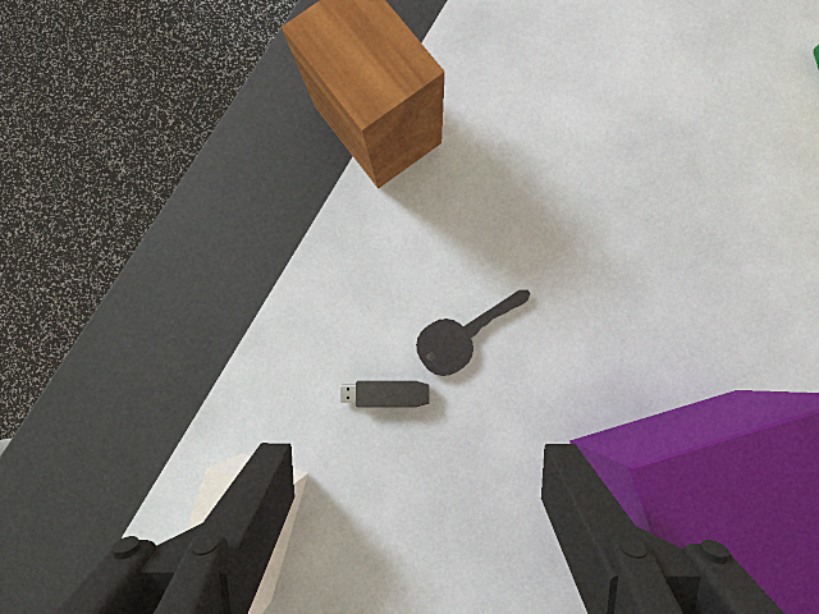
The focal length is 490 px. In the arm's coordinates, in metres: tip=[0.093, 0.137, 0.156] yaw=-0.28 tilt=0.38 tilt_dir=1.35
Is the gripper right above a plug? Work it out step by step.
Plug: at (385, 393)
Where the gripper would land: (422, 438)
Gap right in the image ≈ -0.015 m
Gap up in the image ≈ 0.020 m
Image right, in the arm's axes = (cos(yaw), sin(yaw)) = (cos(-0.28), sin(-0.28)) = (0.961, -0.276)
Image up, in the arm's axes = (-sin(yaw), cos(yaw)) = (0.276, 0.961)
Move = gap right × image right + gap up × image up = -0.015 × (0.961, -0.276) + 0.020 × (0.276, 0.961) = (-0.009, 0.023) m
New position = tip + move = (0.093, 0.137) + (-0.009, 0.023) = (0.084, 0.160) m
Distance to move = √((-0.009)² + 0.023²) = 0.025 m
Lined up (within 0.02 m)? 0.025 ≥ 0.02, so no
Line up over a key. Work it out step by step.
Key: at (458, 337)
Where the gripper would land: (422, 438)
Gap right in the image ≈ 0.016 m
Gap up in the image ≈ 0.044 m
Image right, in the arm's axes = (cos(yaw), sin(yaw)) = (cos(-0.28), sin(-0.28)) = (0.961, -0.276)
Image up, in the arm's axes = (-sin(yaw), cos(yaw)) = (0.276, 0.961)
Move = gap right × image right + gap up × image up = 0.016 × (0.961, -0.276) + 0.044 × (0.276, 0.961) = (0.028, 0.038) m
New position = tip + move = (0.093, 0.137) + (0.028, 0.038) = (0.121, 0.175) m
Distance to move = √(0.028² + 0.038²) = 0.047 m
Lined up before the move (within 0.02 m)? 0.047 ≥ 0.02, so no
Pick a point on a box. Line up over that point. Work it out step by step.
Box: at (727, 482)
Where the gripper would land: (422, 438)
Gap right in the image ≈ 0.092 m
Gap up in the image ≈ -0.005 m
Image right, in the arm's axes = (cos(yaw), sin(yaw)) = (cos(-0.28), sin(-0.28)) = (0.961, -0.276)
Image up, in the arm's axes = (-sin(yaw), cos(yaw)) = (0.276, 0.961)
Move = gap right × image right + gap up × image up = 0.092 × (0.961, -0.276) + (-0.005) × (0.276, 0.961) = (0.087, -0.030) m
New position = tip + move = (0.093, 0.137) + (0.087, -0.030) = (0.180, 0.107) m
Distance to move = √(0.087² + (-0.030)²) = 0.092 m
Lined up before the move (within 0.02 m)? 0.092 ≥ 0.02, so no
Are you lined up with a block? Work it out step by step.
Block: at (370, 82)
Where the gripper would land: (422, 438)
Gap right in the image ≈ -0.017 m
Gap up in the image ≈ 0.134 m
Image right, in the arm's axes = (cos(yaw), sin(yaw)) = (cos(-0.28), sin(-0.28)) = (0.961, -0.276)
Image up, in the arm's axes = (-sin(yaw), cos(yaw)) = (0.276, 0.961)
Move = gap right × image right + gap up × image up = -0.017 × (0.961, -0.276) + 0.134 × (0.276, 0.961) = (0.021, 0.133) m
New position = tip + move = (0.093, 0.137) + (0.021, 0.133) = (0.114, 0.270) m
Distance to move = √(0.021² + 0.133²) = 0.135 m
Lined up (within 0.02 m)? 0.135 ≥ 0.02, so no
